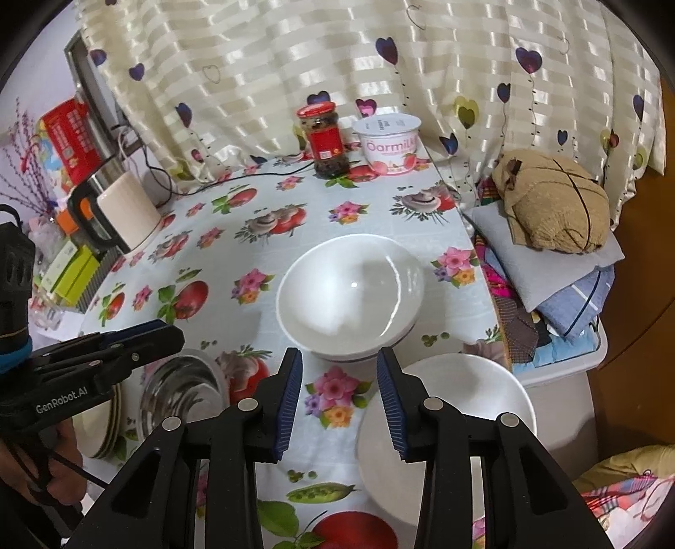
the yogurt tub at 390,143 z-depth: 34.7 cm
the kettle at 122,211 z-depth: 40.9 cm
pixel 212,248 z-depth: 38.7 cm
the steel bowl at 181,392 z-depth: 23.1 cm
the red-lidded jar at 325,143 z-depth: 37.9 cm
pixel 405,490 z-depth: 11.4 cm
